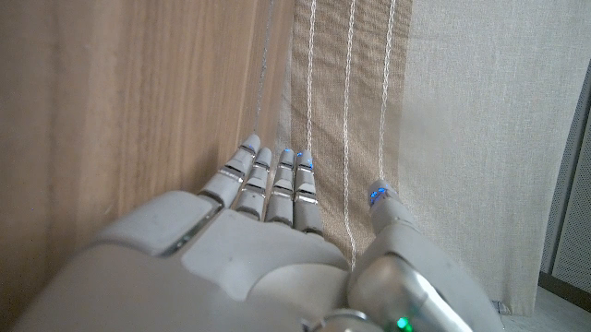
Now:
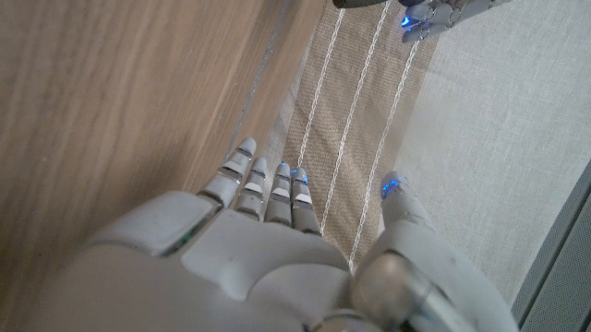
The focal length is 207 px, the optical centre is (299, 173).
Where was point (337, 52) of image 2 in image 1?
[318, 46]
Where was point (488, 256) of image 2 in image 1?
[511, 196]
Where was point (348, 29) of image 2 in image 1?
[323, 20]
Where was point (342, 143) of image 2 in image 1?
[345, 131]
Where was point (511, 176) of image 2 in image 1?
[513, 114]
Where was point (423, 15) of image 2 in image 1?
out of view
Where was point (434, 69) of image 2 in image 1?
[415, 34]
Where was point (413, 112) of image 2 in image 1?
[405, 81]
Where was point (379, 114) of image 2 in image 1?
[374, 93]
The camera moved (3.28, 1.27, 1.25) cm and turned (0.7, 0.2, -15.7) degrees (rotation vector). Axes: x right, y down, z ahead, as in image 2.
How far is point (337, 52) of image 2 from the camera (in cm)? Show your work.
In image 1: (318, 46)
Lens distortion: small, but non-square pixels can throw off triangulation
Estimated depth ≈ 56.4 cm
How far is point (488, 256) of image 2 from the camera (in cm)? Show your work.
In image 1: (511, 196)
Lens distortion: small
Corrected for the turn = (511, 196) rotated by (-0.7, -0.2, 15.7) degrees = (496, 255)
Parallax in x = 496 - 488 = 8 px, too small to triangulate
Estimated depth ≈ 59.9 cm
